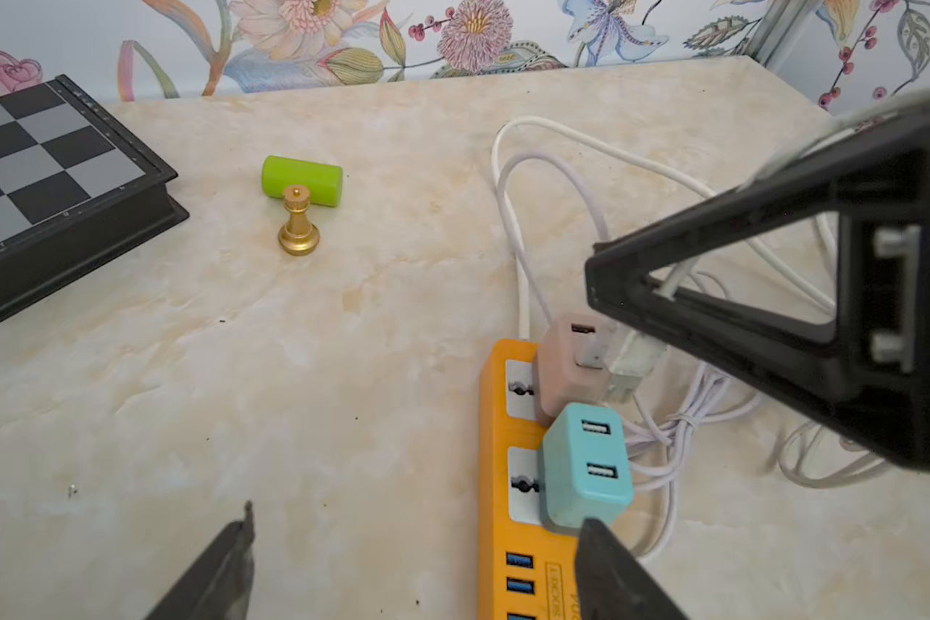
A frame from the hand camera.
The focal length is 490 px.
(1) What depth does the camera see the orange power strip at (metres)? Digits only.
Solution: 0.204
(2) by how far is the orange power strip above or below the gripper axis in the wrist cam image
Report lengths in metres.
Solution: 0.121 down
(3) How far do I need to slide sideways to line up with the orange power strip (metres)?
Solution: 0.060 to the right
